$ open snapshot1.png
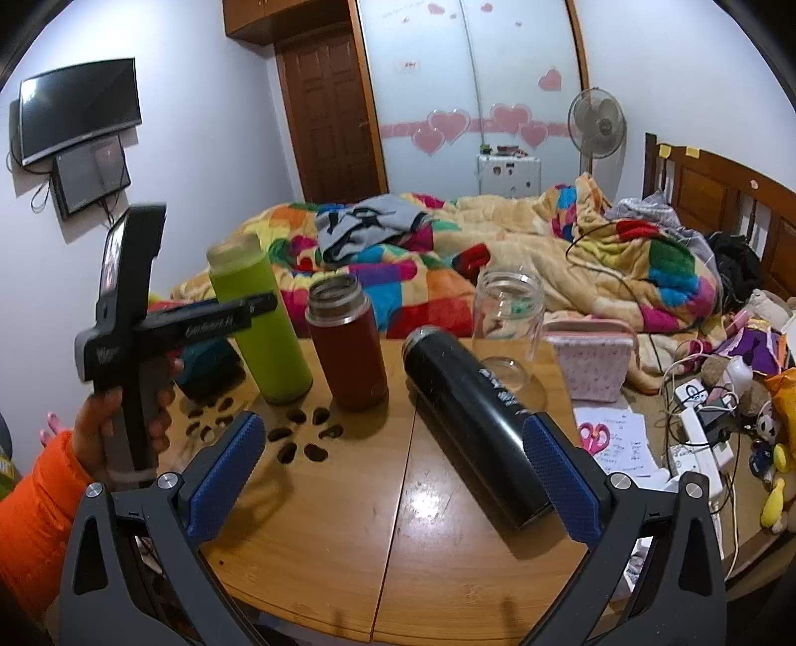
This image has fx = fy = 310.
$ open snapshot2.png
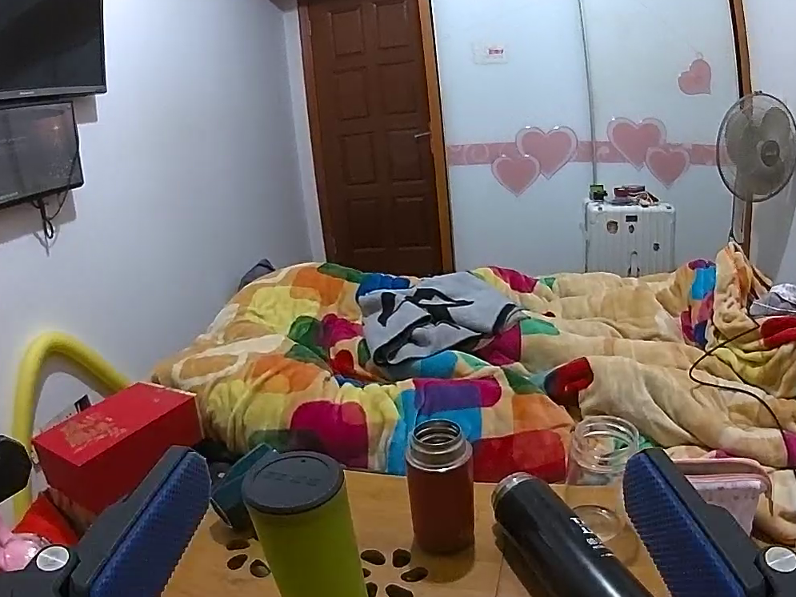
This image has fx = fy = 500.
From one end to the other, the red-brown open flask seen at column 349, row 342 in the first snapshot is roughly 14.0 centimetres.
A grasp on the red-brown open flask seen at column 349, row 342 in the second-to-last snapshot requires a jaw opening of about 5.9 centimetres.
